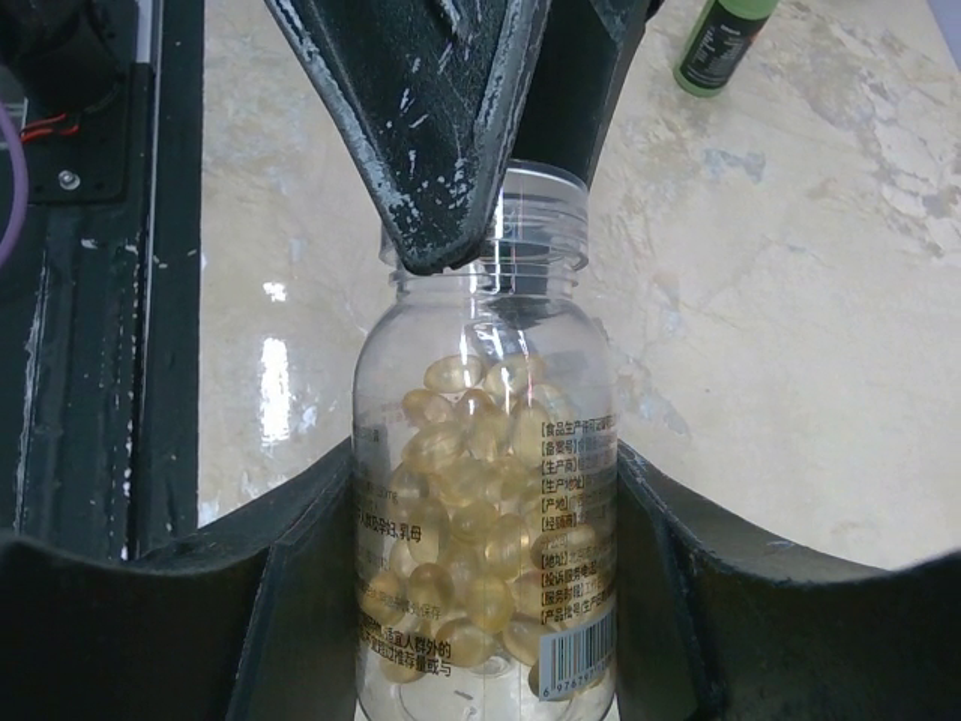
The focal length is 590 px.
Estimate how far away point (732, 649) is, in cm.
6.4
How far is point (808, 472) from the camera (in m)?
0.424
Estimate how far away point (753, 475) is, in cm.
41.9
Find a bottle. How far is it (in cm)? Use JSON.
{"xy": [485, 421], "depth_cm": 9.1}
